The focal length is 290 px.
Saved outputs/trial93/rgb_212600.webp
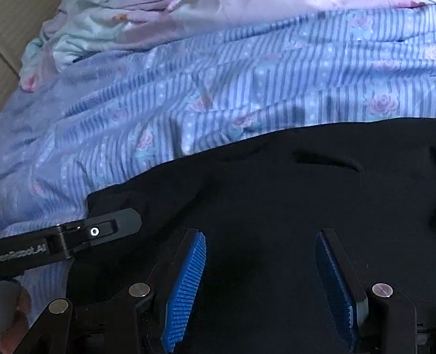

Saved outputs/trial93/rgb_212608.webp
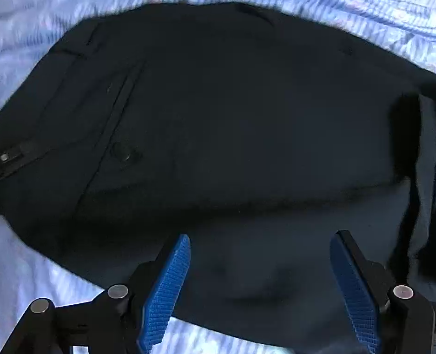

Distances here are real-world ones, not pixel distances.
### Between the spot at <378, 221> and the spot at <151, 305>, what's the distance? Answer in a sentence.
The distance from the spot at <378, 221> to the spot at <151, 305> is 17.7 centimeters.

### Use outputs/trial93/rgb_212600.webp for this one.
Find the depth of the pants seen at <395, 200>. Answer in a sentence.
In camera coordinates, the pants seen at <395, 200> have a depth of 14.5 centimeters.

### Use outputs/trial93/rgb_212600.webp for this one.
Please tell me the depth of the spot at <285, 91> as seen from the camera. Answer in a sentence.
The range from the camera to the spot at <285, 91> is 21.0 centimeters.

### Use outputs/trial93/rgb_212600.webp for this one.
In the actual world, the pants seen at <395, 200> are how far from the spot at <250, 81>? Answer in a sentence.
The vector from the pants seen at <395, 200> to the spot at <250, 81> has a length of 14.5 centimeters.

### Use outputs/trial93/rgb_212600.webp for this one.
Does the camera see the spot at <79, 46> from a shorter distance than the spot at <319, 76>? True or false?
False.

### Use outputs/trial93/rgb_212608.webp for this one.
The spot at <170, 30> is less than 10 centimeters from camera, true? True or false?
False.

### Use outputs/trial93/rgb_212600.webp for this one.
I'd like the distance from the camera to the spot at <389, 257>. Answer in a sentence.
The distance between the camera and the spot at <389, 257> comes out to 13.4 centimeters.

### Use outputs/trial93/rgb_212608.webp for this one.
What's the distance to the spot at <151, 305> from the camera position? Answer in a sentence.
The camera sees the spot at <151, 305> at a depth of 7.4 centimeters.

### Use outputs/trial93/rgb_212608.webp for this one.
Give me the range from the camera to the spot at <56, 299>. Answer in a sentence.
Seen from the camera, the spot at <56, 299> lies at a depth of 22.4 centimeters.

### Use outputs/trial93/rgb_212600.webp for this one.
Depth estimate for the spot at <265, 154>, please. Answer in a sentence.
Looking through the camera, the spot at <265, 154> is about 18.4 centimeters away.

